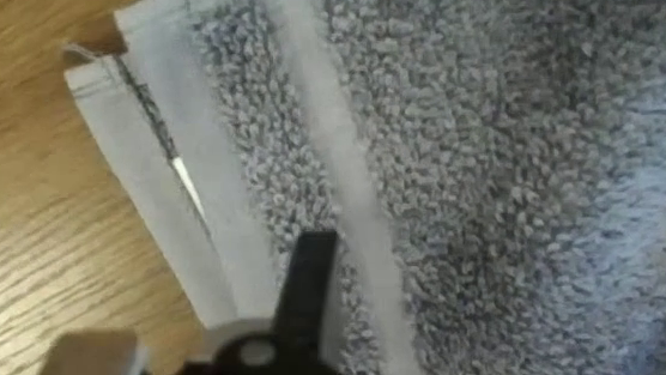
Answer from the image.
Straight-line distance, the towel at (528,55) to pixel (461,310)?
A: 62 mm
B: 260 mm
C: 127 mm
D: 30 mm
A

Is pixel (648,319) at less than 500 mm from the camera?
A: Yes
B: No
A

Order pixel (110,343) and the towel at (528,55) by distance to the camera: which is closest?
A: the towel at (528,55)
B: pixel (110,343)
B

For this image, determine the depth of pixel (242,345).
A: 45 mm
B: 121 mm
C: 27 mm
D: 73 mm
B

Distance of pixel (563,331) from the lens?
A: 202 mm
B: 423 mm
A

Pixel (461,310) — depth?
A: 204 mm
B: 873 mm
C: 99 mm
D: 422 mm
A

